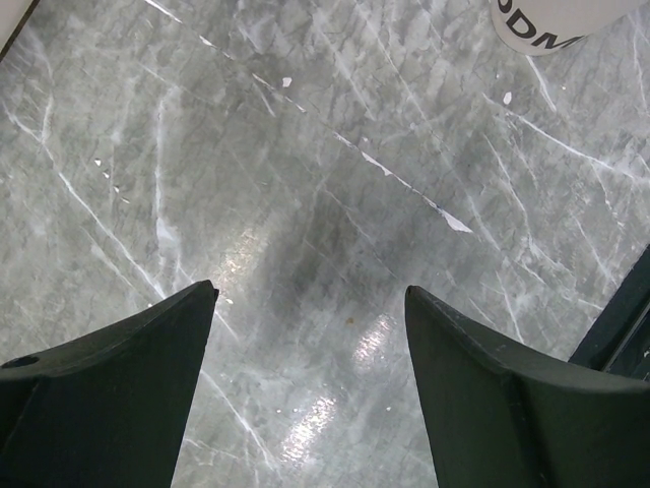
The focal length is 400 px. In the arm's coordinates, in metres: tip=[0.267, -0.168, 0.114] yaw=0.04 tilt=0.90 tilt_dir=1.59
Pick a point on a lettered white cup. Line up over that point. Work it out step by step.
Lettered white cup: pixel (535, 27)
Going straight down, the gripper lands at: (311, 278)
Offset right in the image ≈ 0.127 m
Offset up in the image ≈ 0.145 m
Image right, in the arm's axes = (cos(yaw), sin(yaw)) = (cos(0.04), sin(0.04)) = (0.999, 0.040)
Image up, in the arm's axes = (-sin(yaw), cos(yaw)) = (-0.040, 0.999)
Move = offset right × image right + offset up × image up = 0.127 × (0.999, 0.040) + 0.145 × (-0.040, 0.999) = (0.121, 0.150) m
Target = tip + move = (0.267, -0.168) + (0.121, 0.150) = (0.388, -0.018) m
Length of the move = √(0.121² + 0.150²) = 0.193 m
Lined up already (within 0.02 m)? 0.193 ≥ 0.02, so no
